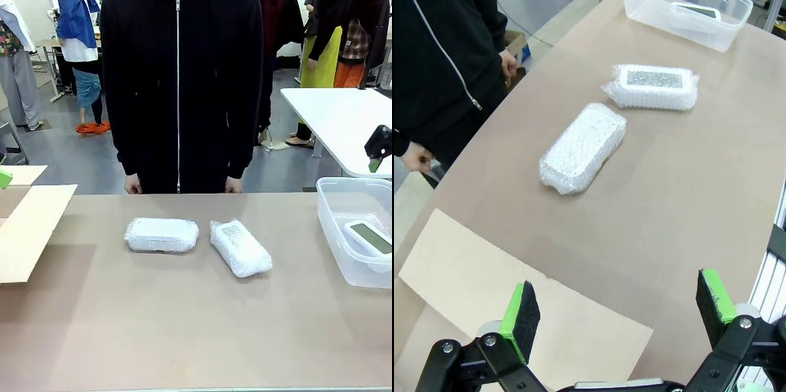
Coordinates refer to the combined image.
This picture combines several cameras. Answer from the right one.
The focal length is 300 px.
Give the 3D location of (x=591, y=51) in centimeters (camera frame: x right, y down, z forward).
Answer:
(0.1, -34.6, 65.3)

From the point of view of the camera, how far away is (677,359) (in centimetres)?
38.4

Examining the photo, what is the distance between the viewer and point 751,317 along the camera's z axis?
91 mm

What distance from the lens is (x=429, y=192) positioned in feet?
5.145

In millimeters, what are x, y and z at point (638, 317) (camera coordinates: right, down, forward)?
(72, 185, 417)

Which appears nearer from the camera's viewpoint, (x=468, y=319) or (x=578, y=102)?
(x=468, y=319)

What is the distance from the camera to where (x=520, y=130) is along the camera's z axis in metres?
0.572

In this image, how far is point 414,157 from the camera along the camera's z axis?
2.131 feet

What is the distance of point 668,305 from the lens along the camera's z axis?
0.419 meters

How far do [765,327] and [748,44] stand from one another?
0.806 metres

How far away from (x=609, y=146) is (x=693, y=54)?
36.2cm

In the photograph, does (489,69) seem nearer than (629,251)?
No

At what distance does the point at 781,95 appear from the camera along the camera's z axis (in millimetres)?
566

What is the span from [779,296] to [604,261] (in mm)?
416

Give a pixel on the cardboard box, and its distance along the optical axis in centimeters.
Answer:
(497,295), 34.1 centimeters

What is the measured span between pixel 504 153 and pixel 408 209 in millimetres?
1373

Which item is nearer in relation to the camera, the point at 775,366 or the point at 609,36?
the point at 775,366

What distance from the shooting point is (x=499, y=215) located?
50.3cm
